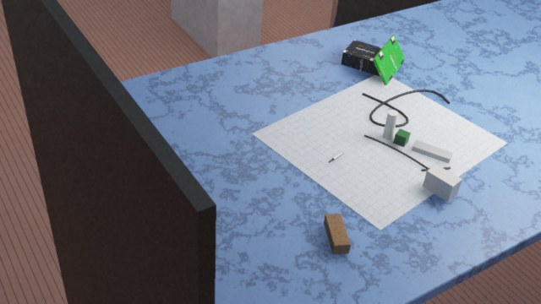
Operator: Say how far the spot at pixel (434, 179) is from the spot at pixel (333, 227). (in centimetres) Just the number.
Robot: 24.1
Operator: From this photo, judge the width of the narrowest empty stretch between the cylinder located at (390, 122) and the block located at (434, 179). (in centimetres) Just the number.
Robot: 14.0
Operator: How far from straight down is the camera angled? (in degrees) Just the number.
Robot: 51
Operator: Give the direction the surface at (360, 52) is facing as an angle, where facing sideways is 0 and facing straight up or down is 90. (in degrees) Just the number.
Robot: 88
